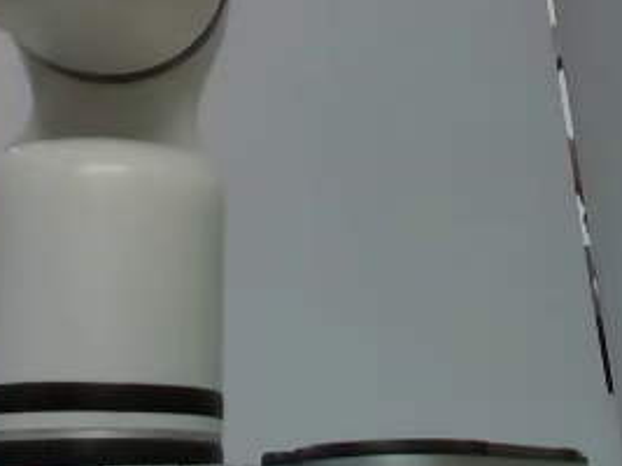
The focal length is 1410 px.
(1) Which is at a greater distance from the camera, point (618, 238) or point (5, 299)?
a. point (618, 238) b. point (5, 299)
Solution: a.
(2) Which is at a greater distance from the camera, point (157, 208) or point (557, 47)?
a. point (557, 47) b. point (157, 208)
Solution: a.
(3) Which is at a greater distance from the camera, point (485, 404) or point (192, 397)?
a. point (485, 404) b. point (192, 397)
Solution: a.
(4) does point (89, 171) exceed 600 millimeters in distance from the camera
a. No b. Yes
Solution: a.
